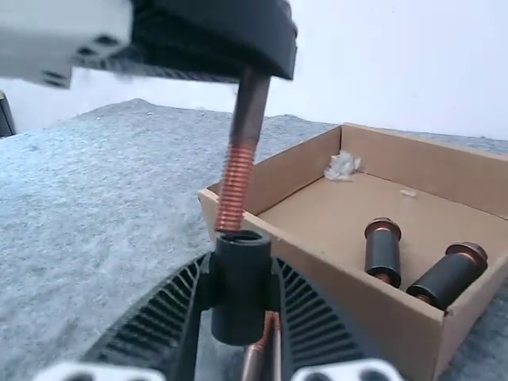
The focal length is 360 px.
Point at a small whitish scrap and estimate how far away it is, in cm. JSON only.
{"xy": [344, 164], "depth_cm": 30.6}
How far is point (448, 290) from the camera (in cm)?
17.2
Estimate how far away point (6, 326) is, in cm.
19.6
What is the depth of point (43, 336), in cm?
18.7
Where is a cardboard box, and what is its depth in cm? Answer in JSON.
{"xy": [314, 217], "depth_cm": 26.0}
